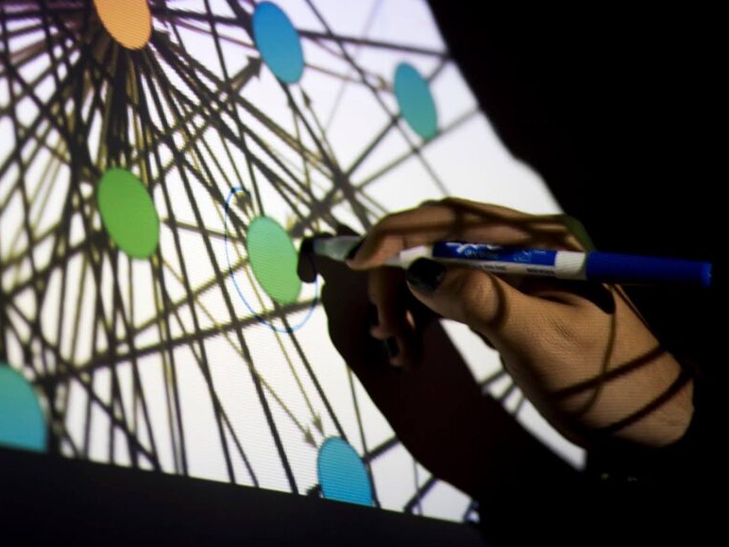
Length of the blue marker at <539, 262> (longest side)? Tell me briefly.
I'd say 5.2 inches.
How far off is the blue marker at <539, 262> from whoever took this picture? Tell me briefly.
Estimated at 14.1 inches.
